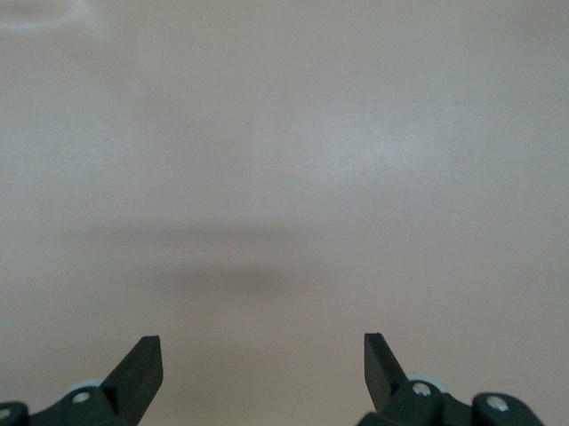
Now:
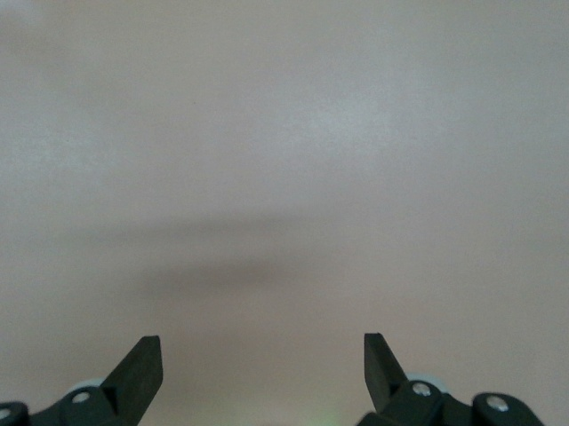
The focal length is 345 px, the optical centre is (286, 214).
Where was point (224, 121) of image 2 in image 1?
[276, 144]
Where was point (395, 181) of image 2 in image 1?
[448, 220]
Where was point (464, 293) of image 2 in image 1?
[515, 345]
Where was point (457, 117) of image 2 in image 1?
[520, 159]
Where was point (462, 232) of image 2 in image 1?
[518, 280]
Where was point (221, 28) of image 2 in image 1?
[282, 53]
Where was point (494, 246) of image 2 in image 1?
[553, 298]
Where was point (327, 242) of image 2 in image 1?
[371, 278]
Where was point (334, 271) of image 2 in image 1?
[376, 308]
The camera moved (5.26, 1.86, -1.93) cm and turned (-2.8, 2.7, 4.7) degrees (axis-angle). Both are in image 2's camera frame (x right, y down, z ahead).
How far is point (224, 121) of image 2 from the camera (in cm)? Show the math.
Match in image 1: (276, 144)
Lens distortion: small
Without the rotation = (276, 144) rotated by (2.8, -2.7, -4.7) degrees = (253, 128)
Shift in x = 253 - 224 = 29 px
Pixels from centre = 253 - 286 = -33 px
Depth = (focal length * move right - pixels from centre * move ahead) / shift = (345 * 5.26 - (-33) * (-1.93)) / 29 = (1814.7 - 63.69) / 29 = 1751.01 / 29 = 60.4 cm
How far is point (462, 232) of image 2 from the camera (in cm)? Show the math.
Match in image 1: (518, 280)
Lens distortion: small
Without the rotation = (518, 280) rotated by (2.8, -2.7, -4.7) degrees = (497, 243)
Shift in x = 497 - 462 = 35 px
Pixels from centre = 497 - 286 = 211 px
Depth = (focal length * move right - pixels from centre * move ahead) / shift = (345 * 5.26 - 211 * (-1.93)) / 35 = (1814.7 - (-407.23)) / 35 = 2221.93 / 35 = 63.5 cm
